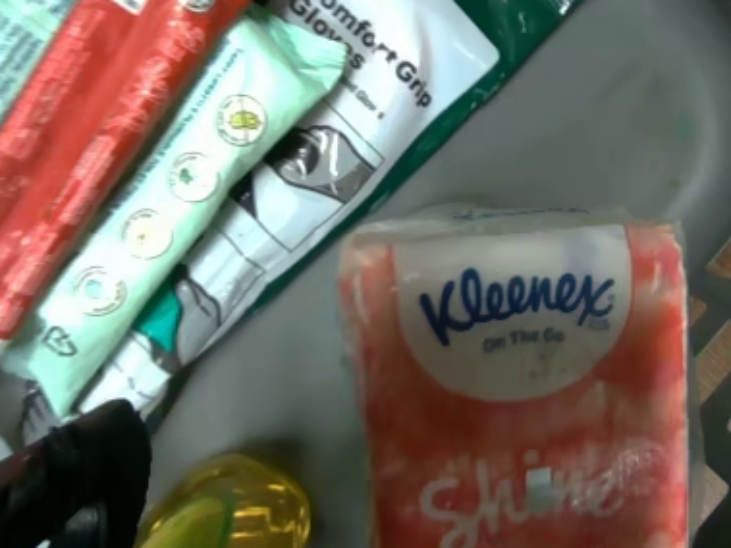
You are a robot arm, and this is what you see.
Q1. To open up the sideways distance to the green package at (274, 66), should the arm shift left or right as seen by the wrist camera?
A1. Right

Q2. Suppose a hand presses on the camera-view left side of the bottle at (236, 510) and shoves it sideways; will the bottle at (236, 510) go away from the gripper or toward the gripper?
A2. Toward the gripper

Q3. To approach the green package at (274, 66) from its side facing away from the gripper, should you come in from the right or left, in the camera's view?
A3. Left

